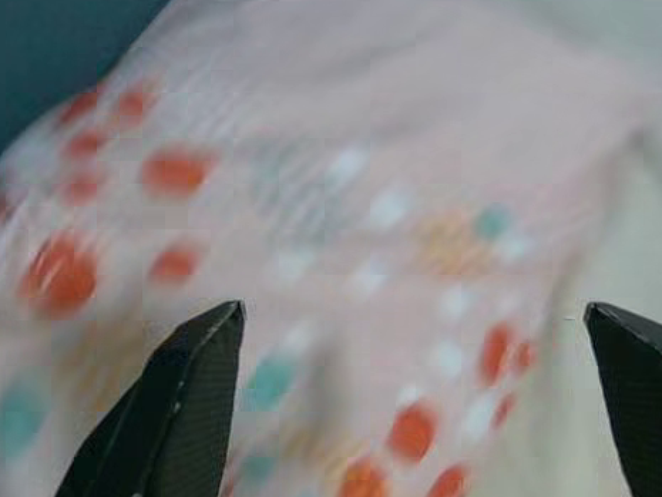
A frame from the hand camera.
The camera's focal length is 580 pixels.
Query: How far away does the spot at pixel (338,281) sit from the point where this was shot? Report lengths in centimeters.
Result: about 29.8 cm
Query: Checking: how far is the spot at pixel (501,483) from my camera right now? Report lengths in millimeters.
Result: about 351 mm
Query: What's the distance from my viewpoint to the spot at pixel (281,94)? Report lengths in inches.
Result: about 14.1 in
